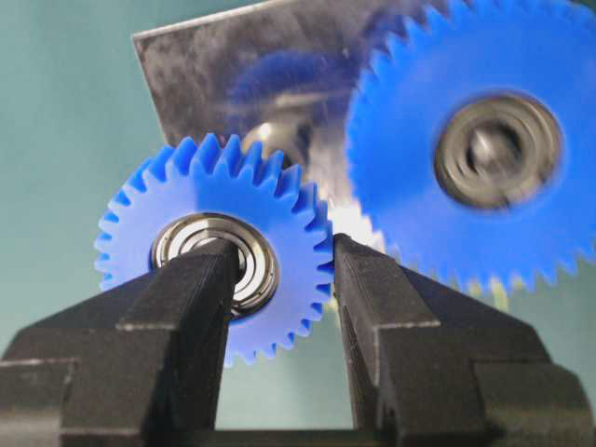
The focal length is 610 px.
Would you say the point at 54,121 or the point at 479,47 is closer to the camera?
the point at 479,47

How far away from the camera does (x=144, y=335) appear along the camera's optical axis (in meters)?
0.09

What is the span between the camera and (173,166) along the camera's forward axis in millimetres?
159

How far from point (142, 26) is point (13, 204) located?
0.351 ft

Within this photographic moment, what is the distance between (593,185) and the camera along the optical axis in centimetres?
15.6

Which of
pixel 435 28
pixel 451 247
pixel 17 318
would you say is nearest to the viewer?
pixel 435 28

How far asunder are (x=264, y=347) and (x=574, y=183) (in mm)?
94

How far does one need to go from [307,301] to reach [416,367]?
0.09 meters

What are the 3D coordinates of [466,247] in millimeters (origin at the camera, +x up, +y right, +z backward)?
(-4, 49, -171)

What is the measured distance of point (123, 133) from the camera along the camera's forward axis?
0.26m

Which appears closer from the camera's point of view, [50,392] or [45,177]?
[50,392]

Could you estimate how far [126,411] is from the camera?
7.2cm

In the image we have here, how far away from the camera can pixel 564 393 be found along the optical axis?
0.244 ft

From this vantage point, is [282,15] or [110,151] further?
[110,151]

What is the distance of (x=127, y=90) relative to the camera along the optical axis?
0.25 metres

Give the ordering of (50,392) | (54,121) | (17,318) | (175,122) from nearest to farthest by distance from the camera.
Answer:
(50,392)
(175,122)
(54,121)
(17,318)

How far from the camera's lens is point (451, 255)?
6.83 inches

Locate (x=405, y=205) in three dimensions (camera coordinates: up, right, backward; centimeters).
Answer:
(0.7, 3.1, -16.9)

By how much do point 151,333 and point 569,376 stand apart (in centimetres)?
5.7

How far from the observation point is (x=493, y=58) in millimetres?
147

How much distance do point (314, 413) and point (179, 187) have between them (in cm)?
19.1

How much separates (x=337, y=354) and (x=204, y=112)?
0.14 meters

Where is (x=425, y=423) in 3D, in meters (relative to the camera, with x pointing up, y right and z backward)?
(-0.022, 0.015, -0.070)
